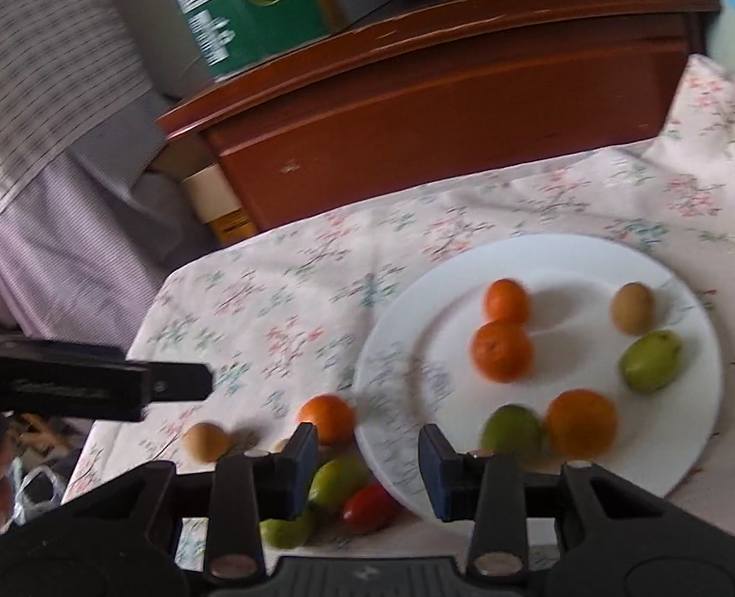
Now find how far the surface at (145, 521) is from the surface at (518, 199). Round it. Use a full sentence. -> Measured in 3D, the distance from the surface at (518, 199) to the surface at (145, 521) is 36 cm.
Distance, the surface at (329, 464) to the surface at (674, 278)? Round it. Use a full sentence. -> As the crow flies, the surface at (329, 464) to the surface at (674, 278) is 23 cm.
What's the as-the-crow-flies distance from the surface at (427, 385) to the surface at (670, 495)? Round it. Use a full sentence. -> The straight-line distance between the surface at (427, 385) and the surface at (670, 495) is 15 cm.
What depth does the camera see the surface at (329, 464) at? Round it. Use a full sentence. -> Along the camera's viewing axis, the surface at (329, 464) is 22 cm out.
